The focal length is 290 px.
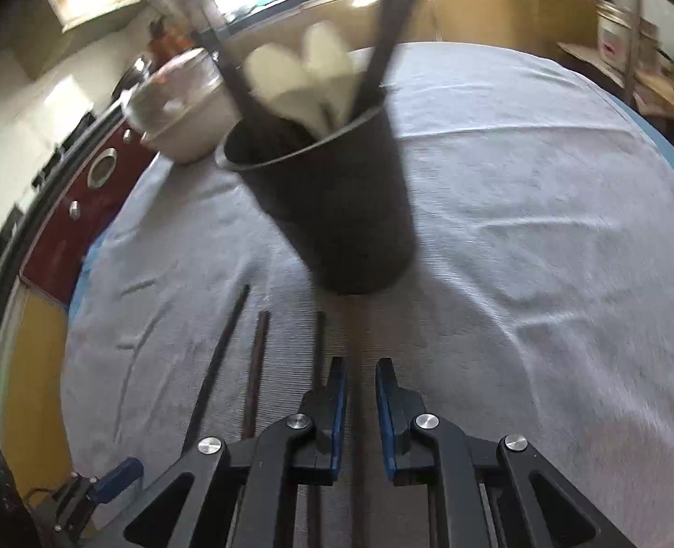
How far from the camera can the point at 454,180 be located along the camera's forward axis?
192 mm

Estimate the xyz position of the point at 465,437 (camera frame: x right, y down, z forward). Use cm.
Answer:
(3.7, 4.8, 6.9)

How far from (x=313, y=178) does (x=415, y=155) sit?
0.156 meters

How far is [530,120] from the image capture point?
202 millimetres

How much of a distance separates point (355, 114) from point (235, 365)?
161mm

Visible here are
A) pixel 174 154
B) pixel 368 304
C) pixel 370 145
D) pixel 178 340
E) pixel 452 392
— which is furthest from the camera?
pixel 174 154

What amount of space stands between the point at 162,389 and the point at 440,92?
399 millimetres

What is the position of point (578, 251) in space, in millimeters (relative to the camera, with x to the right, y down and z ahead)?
(146, -16, 131)

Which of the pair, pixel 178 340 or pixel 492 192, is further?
pixel 178 340

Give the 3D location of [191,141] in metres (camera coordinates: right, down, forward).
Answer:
(-0.209, -0.190, 0.346)

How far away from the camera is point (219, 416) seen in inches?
6.27

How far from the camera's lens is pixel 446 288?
0.502 feet

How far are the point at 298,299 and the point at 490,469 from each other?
14.6 cm

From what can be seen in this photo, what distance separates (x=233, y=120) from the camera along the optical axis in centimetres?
37.2

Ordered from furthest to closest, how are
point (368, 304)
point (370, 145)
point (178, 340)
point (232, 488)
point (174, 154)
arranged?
1. point (174, 154)
2. point (178, 340)
3. point (368, 304)
4. point (370, 145)
5. point (232, 488)

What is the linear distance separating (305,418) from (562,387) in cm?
12.3

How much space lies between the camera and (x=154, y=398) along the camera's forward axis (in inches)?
7.29

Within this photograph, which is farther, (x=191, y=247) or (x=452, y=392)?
(x=191, y=247)

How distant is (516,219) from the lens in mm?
158

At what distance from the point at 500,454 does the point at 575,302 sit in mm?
108

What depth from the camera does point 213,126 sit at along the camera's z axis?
35.0 centimetres

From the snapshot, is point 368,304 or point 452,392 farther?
point 368,304

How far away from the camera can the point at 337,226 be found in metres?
0.119
